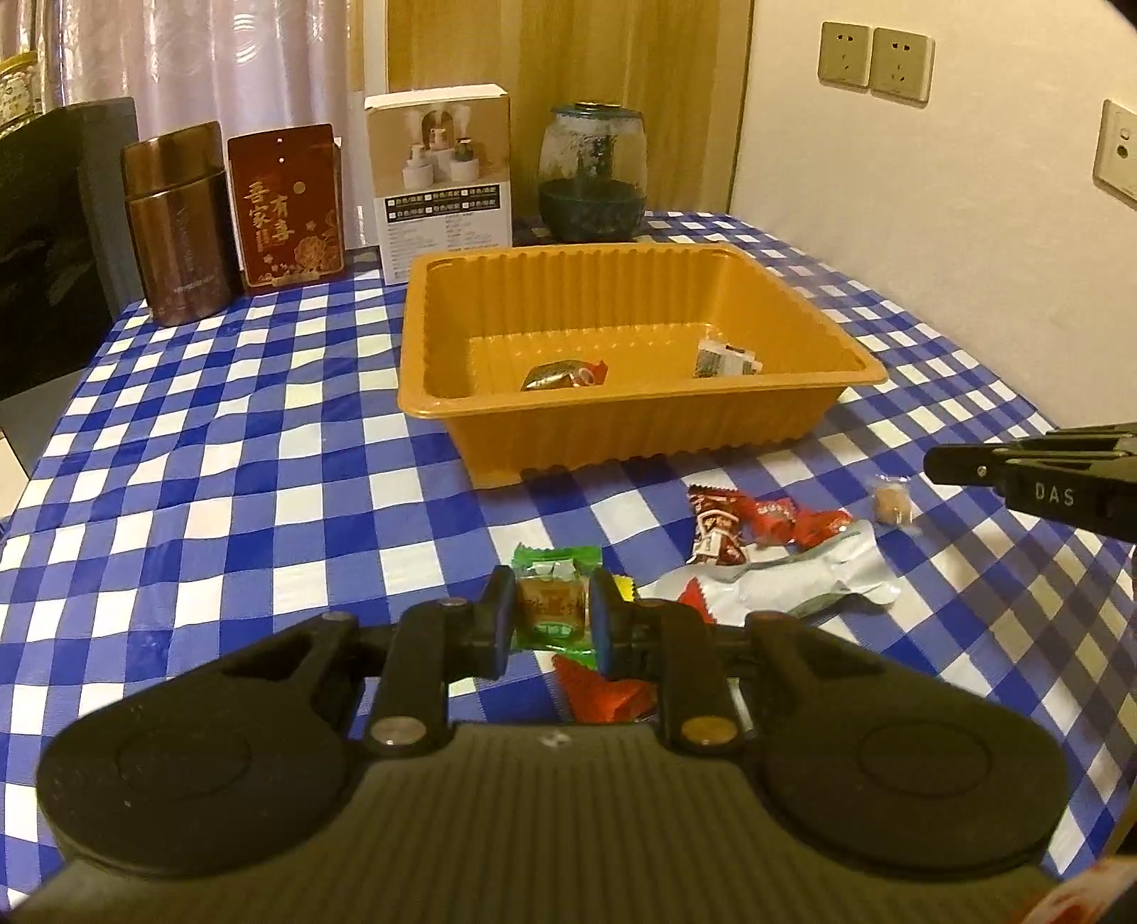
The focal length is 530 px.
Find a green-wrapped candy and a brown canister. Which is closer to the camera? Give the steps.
Green-wrapped candy: pixel (551, 601), depth: about 13.8 cm
Brown canister: pixel (178, 221), depth: about 36.9 cm
Compare the depths: 13.8 < 36.9
Answer: green-wrapped candy
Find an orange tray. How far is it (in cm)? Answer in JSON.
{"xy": [711, 418], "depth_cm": 27.8}
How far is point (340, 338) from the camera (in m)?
0.404
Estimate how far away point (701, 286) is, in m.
0.420
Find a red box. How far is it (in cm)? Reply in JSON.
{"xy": [292, 206], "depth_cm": 42.9}
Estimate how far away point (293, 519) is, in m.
0.251
